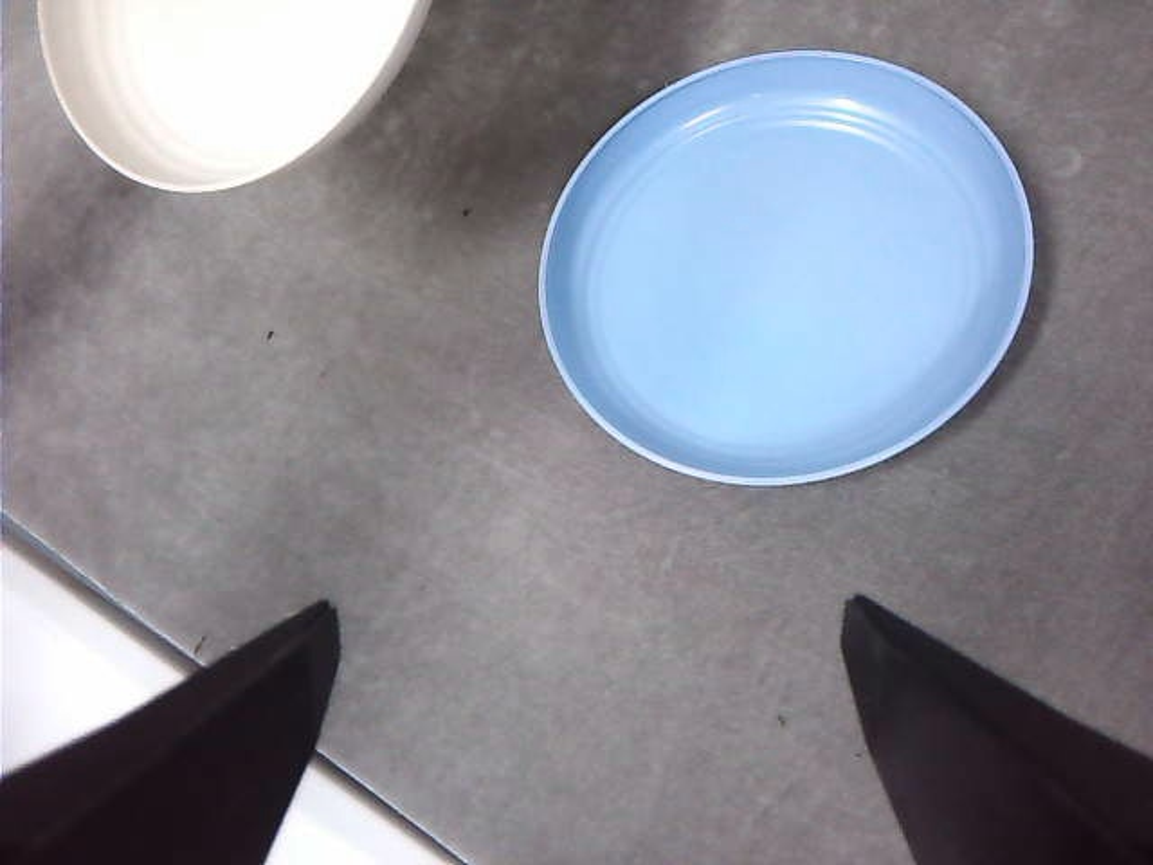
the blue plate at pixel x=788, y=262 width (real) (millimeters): 200
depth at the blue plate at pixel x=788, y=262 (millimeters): 358
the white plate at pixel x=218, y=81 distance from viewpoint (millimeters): 361
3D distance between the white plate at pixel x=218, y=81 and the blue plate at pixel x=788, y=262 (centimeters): 26
